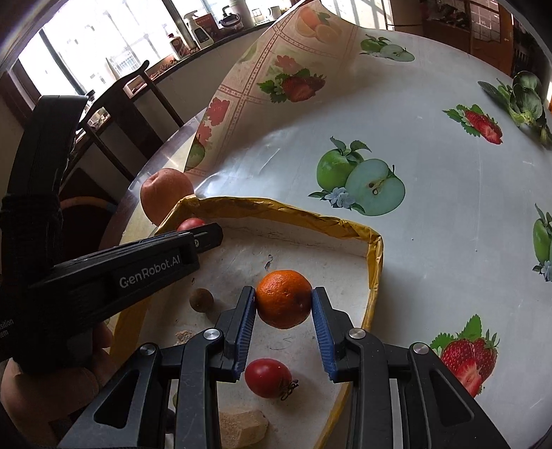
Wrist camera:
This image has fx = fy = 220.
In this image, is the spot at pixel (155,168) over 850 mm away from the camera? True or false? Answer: false
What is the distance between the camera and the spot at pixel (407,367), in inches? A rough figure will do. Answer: 2 in
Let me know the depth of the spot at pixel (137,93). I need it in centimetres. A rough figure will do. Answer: 74 cm
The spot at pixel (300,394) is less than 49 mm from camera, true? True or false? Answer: false
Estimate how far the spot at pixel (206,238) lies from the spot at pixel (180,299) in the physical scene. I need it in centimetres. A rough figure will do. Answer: 9 cm
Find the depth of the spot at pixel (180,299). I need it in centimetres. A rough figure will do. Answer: 19 cm
